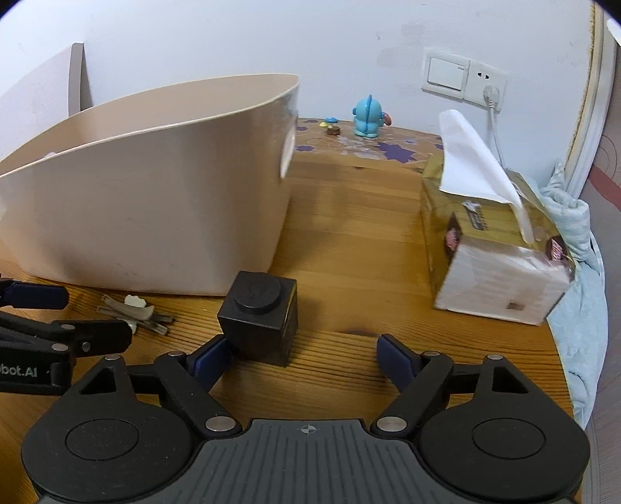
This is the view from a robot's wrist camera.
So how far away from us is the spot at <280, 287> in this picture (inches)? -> 4.7
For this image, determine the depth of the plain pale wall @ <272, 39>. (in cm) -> 40.3
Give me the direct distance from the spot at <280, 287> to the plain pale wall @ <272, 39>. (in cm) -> 52.3
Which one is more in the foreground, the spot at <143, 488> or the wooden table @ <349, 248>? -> spot at <143, 488>
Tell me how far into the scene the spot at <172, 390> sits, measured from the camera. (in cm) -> 6.9
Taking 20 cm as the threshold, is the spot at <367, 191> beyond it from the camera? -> yes
